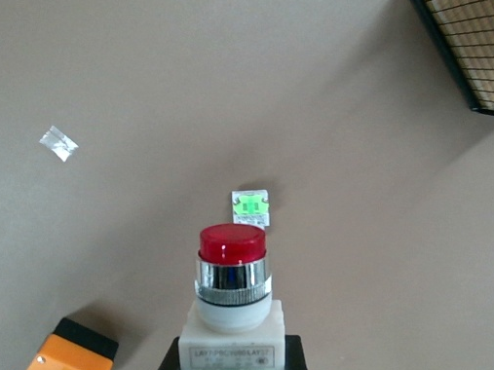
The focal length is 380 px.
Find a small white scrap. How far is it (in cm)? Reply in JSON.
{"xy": [58, 144], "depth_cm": 37.7}
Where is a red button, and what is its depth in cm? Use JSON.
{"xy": [232, 278], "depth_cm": 13.0}
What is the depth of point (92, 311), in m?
0.450
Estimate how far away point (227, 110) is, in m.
0.382
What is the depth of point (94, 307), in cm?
44.8
